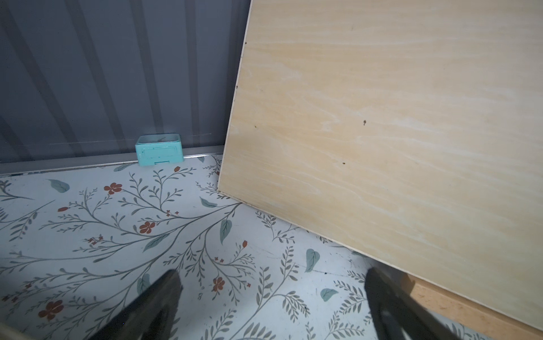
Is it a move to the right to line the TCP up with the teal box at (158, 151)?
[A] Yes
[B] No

[B]

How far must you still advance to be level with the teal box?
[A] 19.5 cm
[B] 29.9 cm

[A]

